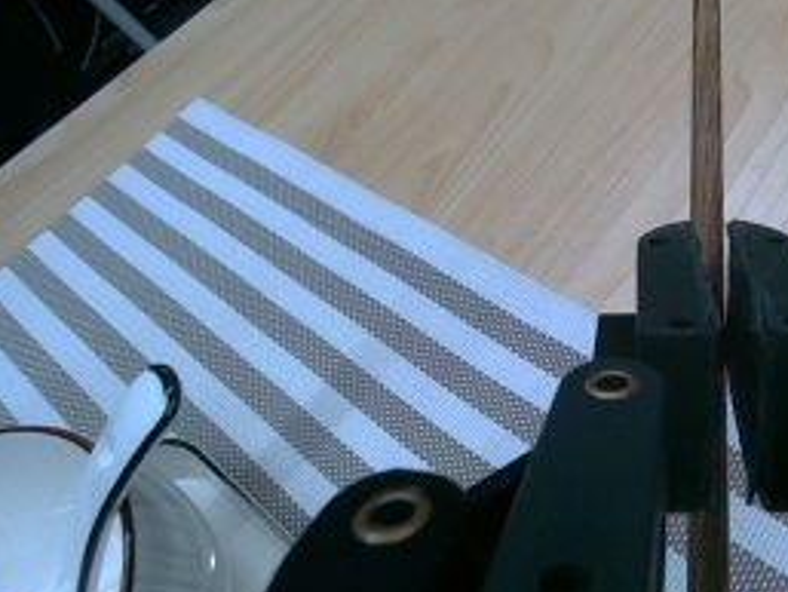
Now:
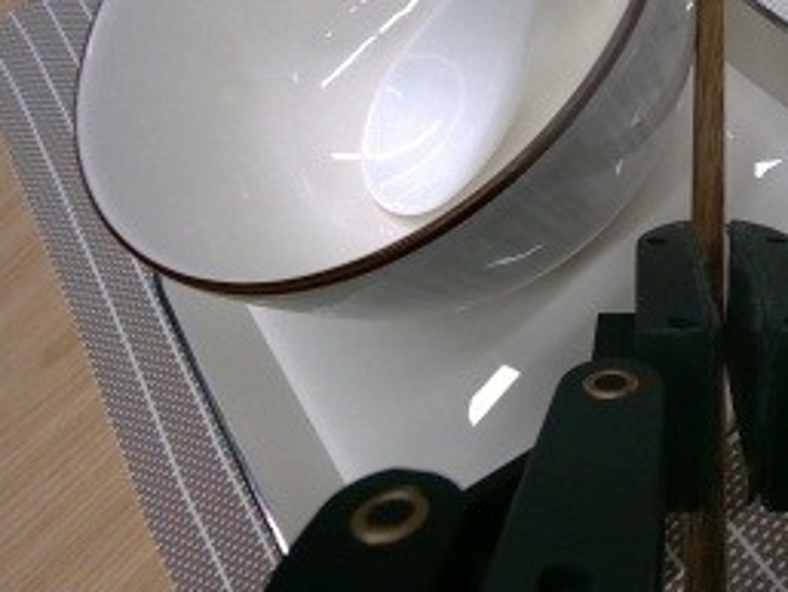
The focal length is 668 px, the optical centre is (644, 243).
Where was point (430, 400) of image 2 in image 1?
out of view
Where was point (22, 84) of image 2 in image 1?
out of view
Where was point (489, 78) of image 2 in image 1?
out of view
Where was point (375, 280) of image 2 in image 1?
out of view
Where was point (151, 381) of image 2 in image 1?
out of view
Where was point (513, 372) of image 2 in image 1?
out of view
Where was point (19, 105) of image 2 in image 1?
out of view
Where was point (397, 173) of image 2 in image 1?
out of view
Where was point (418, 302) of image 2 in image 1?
out of view
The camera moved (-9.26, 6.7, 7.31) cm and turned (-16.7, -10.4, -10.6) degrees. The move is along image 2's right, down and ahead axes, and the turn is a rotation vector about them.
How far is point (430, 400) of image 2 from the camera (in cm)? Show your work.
In image 1: out of view, so can't triangulate
Depth by eye ≈ 15.6 cm
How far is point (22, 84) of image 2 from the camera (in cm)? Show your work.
In image 1: out of view, so can't triangulate
Depth by eye ≈ 25.0 cm
